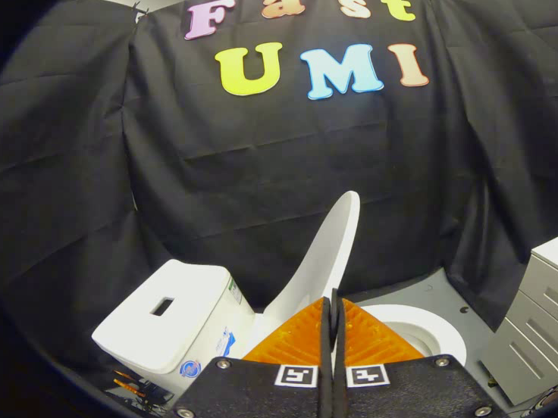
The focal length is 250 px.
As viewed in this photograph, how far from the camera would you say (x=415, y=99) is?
0.992 metres

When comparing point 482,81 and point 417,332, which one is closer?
point 417,332

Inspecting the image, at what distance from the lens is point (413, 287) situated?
1.143m

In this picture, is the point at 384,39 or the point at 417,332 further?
the point at 384,39

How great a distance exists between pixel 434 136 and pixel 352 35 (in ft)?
2.498

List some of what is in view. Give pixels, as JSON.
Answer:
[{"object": "raised toilet lid", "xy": [324, 259]}]

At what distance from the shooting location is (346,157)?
3.507 ft

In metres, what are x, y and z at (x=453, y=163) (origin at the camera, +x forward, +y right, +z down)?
(1.039, 0.896, -0.273)

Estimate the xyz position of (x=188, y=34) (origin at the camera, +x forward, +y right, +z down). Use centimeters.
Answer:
(93.9, -56.8, -101.8)

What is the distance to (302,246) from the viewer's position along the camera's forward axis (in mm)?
1169

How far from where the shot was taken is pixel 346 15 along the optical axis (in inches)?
35.28

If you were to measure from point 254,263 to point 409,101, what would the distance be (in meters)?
1.199

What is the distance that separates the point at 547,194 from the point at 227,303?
3.938ft

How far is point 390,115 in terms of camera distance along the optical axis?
1.027 meters

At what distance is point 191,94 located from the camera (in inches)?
39.69

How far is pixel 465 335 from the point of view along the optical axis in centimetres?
69.4

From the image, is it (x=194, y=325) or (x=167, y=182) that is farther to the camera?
(x=167, y=182)

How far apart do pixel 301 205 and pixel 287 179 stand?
0.147 meters
